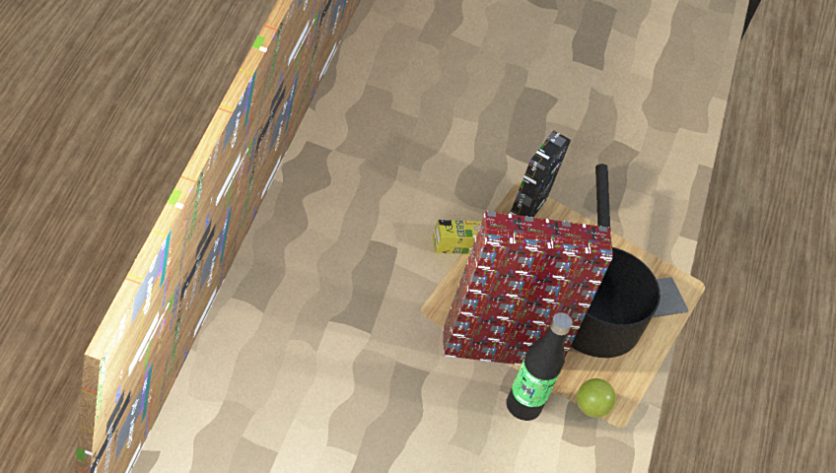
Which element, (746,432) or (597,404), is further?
(746,432)

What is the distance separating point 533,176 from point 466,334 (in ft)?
1.092

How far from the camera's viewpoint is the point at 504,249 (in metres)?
2.399

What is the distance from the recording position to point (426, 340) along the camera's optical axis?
2.620 m

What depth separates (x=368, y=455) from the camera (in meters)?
2.454

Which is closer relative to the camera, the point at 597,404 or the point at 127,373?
the point at 127,373

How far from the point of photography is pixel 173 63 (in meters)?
4.240

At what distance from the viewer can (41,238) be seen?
377.7cm

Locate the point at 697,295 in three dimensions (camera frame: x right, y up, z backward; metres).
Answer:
(0.495, -0.104, -2.809)

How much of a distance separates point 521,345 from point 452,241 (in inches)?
9.67

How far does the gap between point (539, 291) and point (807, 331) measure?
1818 mm

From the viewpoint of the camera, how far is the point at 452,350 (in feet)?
8.511

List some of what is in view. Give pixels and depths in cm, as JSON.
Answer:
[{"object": "bottle", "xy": [539, 371], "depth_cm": 245.7}]

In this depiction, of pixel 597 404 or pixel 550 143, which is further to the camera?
pixel 550 143

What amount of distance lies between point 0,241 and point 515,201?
59.14 inches

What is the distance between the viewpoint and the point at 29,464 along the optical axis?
338.6 cm

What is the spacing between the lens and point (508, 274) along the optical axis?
8.018 ft

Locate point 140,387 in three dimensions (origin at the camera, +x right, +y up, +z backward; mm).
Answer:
(-380, -207, -2173)
